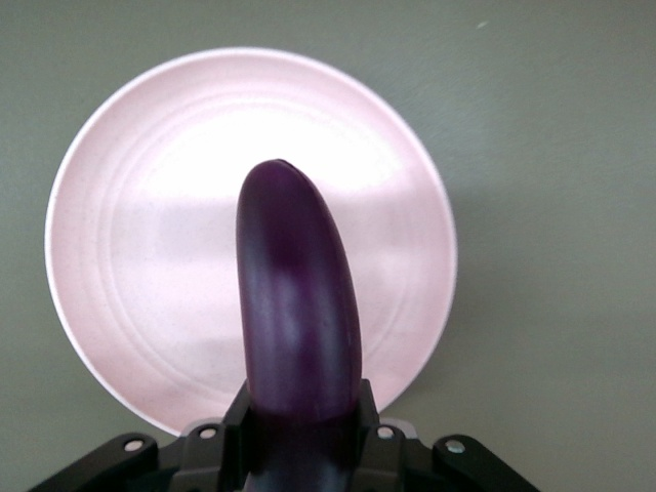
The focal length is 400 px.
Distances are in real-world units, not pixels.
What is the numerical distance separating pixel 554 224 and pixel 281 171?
0.16 metres

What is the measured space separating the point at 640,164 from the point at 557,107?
5.4cm

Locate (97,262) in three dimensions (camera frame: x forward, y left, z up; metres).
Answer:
(0.205, 0.121, -0.006)

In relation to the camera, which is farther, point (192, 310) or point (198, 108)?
point (192, 310)

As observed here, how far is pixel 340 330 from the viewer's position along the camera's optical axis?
127mm

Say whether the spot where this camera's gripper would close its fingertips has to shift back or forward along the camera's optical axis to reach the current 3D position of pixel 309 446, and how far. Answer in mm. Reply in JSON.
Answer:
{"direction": "back", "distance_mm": 43}

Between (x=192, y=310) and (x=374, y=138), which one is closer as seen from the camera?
(x=374, y=138)

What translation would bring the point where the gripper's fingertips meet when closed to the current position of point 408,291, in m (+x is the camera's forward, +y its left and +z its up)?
(0.042, -0.050, 0.041)

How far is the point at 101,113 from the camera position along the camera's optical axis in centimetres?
17.8

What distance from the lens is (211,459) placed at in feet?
0.33

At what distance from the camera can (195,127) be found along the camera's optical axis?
0.651 feet

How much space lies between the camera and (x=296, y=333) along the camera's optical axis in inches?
4.70

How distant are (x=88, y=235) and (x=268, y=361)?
5.38 inches

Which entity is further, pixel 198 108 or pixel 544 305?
pixel 544 305

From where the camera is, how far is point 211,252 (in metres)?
0.21

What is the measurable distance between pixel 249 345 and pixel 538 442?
0.652 feet

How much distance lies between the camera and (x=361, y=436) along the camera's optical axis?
0.12 meters

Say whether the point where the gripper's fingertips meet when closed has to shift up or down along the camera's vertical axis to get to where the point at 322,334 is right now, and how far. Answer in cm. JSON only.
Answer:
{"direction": "up", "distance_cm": 3.6}

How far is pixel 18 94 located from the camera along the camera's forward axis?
0.20m

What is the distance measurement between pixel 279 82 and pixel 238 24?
41 mm

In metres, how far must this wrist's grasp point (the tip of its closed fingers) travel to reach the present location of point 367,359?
0.06

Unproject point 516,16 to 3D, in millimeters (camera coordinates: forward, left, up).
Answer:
(196, -92, 116)

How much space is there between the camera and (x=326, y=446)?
123 mm

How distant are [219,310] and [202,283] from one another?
0.02m

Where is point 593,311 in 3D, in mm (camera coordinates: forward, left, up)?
(219, -146, -34)
